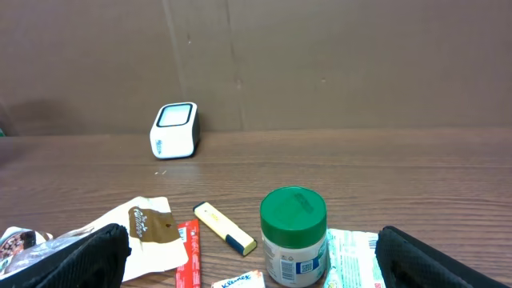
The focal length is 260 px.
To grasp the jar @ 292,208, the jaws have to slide right.
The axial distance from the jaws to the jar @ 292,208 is 13.1 centimeters.
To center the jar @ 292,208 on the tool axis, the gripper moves 3.7 centimeters to the right and 9.1 centimeters down.
